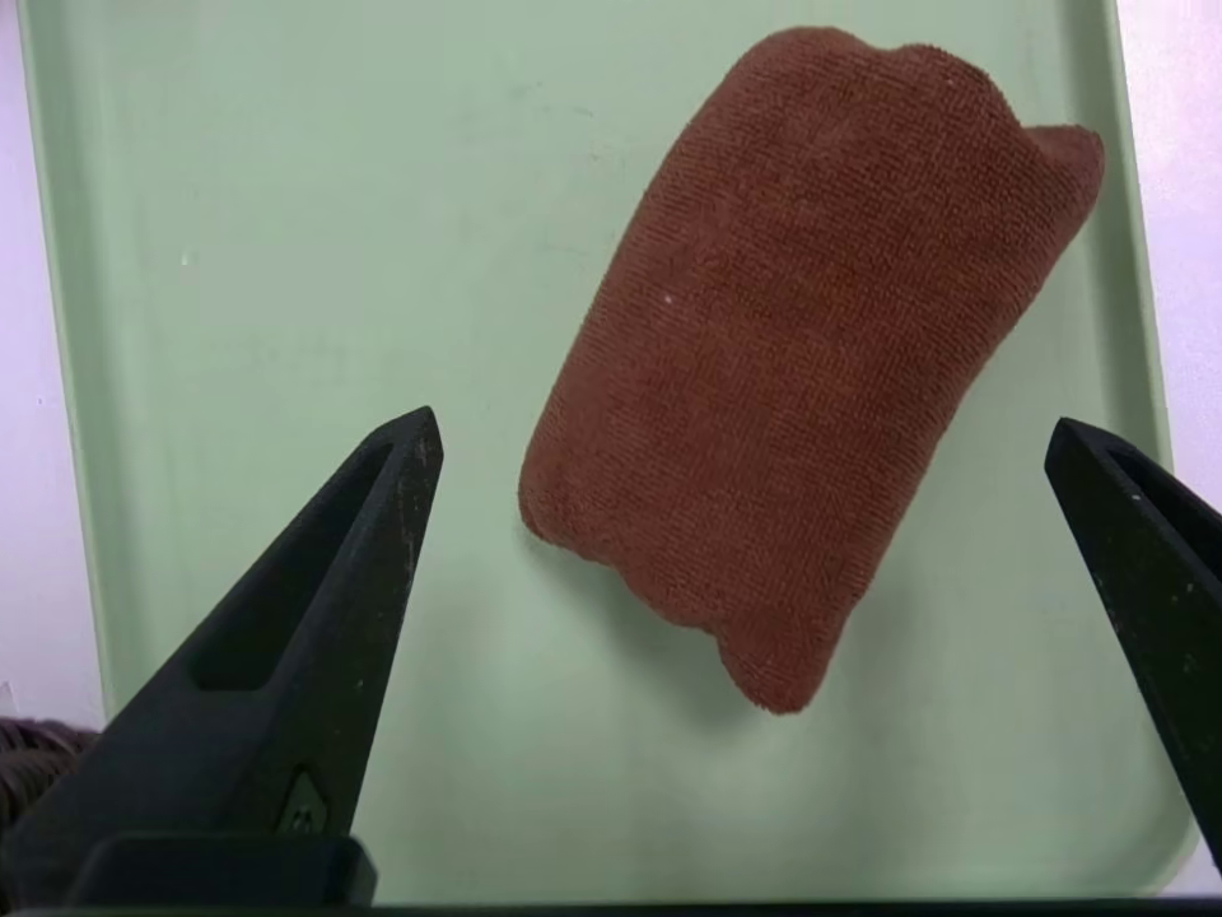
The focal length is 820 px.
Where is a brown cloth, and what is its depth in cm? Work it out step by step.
Pixel: (861, 212)
Edge pixels: (641, 598), (950, 56)
Size in pixels = sqrt((950 - 641)^2 + (598 - 56)^2) = 624 px
Real size ≈ 10.6 cm
Distance = focal length * real size / size in pixels = 820 * 10.6 / 624 = 13.9 cm
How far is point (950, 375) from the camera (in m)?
0.14
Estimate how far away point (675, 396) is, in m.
0.14
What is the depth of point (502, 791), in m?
0.21
